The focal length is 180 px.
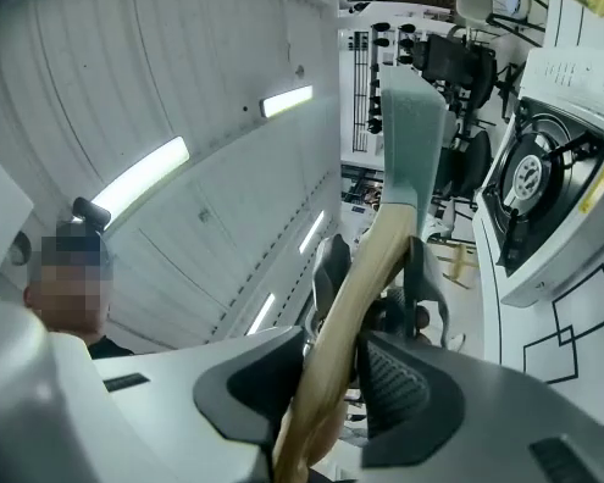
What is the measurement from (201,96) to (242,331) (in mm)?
3058

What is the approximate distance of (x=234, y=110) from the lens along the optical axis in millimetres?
1786

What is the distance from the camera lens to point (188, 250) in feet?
6.087

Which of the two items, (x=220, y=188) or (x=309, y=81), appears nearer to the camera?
(x=220, y=188)

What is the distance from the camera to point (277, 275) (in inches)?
134.18

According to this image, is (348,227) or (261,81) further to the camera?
(348,227)

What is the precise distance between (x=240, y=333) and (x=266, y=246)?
4.787 ft

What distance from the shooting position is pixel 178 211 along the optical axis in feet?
5.415

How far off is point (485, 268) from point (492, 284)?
0.062 meters

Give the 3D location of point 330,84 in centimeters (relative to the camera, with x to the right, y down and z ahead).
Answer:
(47.4, -337.0, 320.7)

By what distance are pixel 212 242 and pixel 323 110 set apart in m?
3.379

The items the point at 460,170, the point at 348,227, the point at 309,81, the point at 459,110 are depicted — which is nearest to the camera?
the point at 460,170

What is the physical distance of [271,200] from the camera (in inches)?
114.44

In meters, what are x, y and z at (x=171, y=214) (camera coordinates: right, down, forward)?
(-1.235, -0.251, 1.592)

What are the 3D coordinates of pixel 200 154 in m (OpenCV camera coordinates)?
(-1.004, -0.830, 1.627)

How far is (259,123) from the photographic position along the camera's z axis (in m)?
2.034

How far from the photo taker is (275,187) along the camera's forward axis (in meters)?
2.899

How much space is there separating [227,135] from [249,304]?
230.7 centimetres

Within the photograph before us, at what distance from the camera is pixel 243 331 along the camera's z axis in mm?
2785

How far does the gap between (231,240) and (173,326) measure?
1.226m

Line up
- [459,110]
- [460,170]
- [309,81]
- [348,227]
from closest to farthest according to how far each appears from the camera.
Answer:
1. [460,170]
2. [459,110]
3. [309,81]
4. [348,227]

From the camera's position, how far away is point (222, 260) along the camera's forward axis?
7.640ft

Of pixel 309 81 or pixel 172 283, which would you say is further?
pixel 309 81
